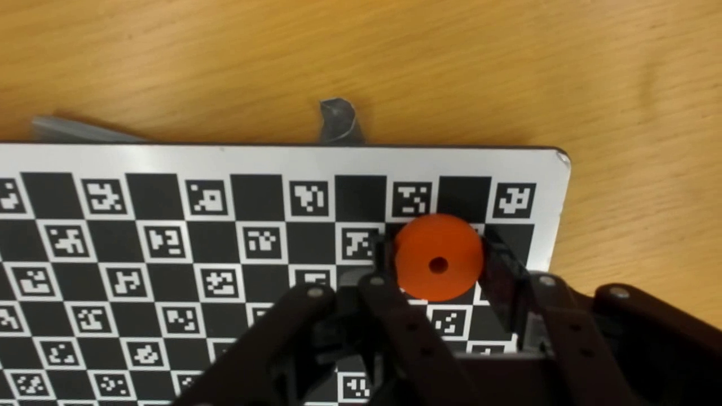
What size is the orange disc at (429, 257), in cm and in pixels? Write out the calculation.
True span ≈ 3.3 cm
Edges: (394, 258), (482, 256)
Apparent span = √((482 − 394)² + (258 − 256)²) = 88 px
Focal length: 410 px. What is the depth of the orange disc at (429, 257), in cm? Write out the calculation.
Depth = focal length × true span / apparent span = 410 × 3.3 / 88 = 15.4 cm
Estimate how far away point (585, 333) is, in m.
0.095
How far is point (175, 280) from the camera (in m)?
0.178
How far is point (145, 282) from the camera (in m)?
0.179
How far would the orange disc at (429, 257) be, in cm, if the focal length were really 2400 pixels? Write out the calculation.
Depth = focal length × true span / apparent span = 2400 × 3.3 / 88 = 90.0 cm
